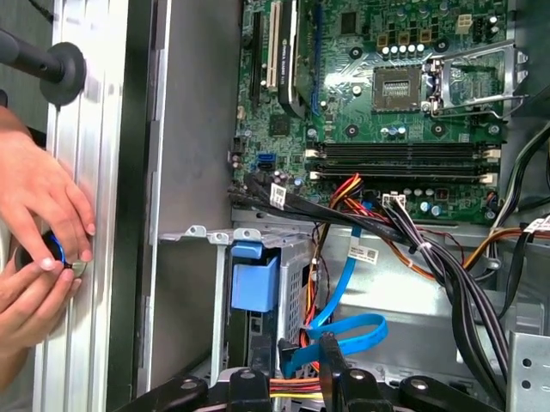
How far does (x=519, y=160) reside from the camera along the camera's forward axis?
0.275 m

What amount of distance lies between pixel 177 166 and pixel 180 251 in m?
0.067

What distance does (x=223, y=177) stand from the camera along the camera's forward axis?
0.335 m

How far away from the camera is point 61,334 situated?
1.466ft

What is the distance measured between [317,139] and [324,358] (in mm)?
235

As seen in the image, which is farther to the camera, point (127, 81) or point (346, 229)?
point (346, 229)

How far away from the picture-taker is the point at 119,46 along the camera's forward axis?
16.87 inches

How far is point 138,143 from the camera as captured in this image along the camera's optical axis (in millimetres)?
205

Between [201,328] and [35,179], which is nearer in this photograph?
[201,328]

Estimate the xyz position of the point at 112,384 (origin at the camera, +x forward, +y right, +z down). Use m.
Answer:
(0.207, -0.099, 0.108)

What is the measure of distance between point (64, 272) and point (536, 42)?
1.664 ft

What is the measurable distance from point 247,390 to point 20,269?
1.336 feet

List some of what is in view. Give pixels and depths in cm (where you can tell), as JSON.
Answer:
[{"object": "blue cable", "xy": [366, 342]}, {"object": "green motherboard", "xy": [379, 103], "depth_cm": 31.2}, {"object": "blue caddy", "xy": [255, 281], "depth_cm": 19.8}]

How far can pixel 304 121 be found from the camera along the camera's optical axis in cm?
33.4

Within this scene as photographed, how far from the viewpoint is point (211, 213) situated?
12.59 inches

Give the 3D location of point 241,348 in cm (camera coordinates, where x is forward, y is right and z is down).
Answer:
(20.5, -1.9, 8.4)

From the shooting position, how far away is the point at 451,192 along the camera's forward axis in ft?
0.960
